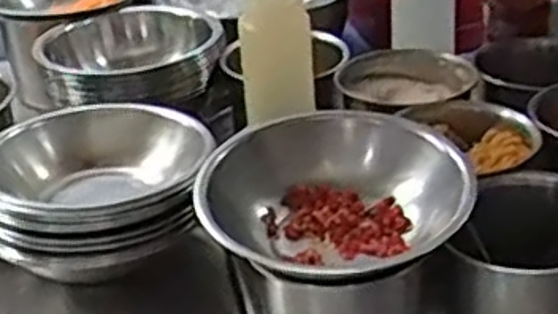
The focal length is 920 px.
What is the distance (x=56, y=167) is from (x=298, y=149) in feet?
0.70

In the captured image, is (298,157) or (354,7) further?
(354,7)

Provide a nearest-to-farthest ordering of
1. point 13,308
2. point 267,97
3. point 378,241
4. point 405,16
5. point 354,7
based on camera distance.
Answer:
point 378,241 → point 13,308 → point 267,97 → point 405,16 → point 354,7

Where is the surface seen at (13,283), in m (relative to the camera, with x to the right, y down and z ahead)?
(-0.206, 0.098, 0.716)

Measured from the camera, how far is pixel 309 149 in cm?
60.3

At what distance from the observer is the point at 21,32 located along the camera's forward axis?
0.97 meters

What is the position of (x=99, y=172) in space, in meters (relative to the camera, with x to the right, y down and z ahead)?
(-0.142, 0.012, 0.730)

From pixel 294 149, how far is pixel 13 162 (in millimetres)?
220

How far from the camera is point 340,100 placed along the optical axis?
0.78 metres

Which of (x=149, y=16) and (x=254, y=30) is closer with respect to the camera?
(x=254, y=30)

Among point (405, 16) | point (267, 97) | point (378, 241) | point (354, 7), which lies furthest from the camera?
point (354, 7)

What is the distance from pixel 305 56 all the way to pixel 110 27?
0.24 meters

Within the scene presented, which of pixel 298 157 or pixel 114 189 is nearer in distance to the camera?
pixel 298 157

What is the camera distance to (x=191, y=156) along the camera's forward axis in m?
0.70

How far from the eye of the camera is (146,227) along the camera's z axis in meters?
0.63

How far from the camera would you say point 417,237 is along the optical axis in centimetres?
57.2

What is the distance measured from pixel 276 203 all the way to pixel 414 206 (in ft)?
0.29

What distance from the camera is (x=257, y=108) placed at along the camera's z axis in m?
0.78

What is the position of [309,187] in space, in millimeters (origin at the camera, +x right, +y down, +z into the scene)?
(21, 21, 614)

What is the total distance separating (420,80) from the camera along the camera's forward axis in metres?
0.82

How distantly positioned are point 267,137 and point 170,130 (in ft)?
0.53

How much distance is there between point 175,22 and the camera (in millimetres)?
899

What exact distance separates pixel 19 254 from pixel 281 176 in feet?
0.65
